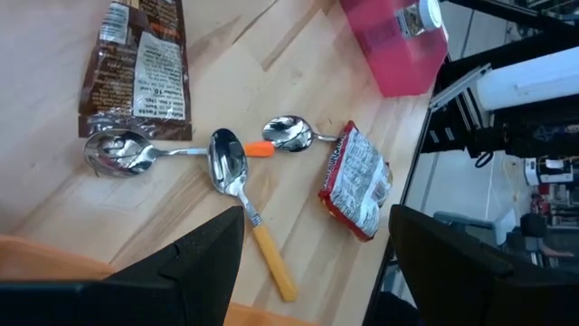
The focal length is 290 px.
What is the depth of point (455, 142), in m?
0.80
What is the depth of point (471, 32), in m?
3.83
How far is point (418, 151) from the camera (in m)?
0.58
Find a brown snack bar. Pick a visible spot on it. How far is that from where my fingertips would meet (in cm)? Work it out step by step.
Where the fingertips would meet: pixel (319, 217), depth ≈ 11.0 cm
Brown snack bar: pixel (136, 96), depth ≈ 21.6 cm
Ahead = object depth − fingertip depth = 21.6 − 11.0 = 10.6 cm
Right of the fingertips ≈ -12.6 cm
Down from the fingertips ≈ -7.0 cm
Straight-line distance = √(ahead² + right² + down²) = √(10.6² + (-12.6)² + (-7.0)²) = 17.9 cm
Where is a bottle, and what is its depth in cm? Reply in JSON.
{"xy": [396, 26], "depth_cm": 40.9}
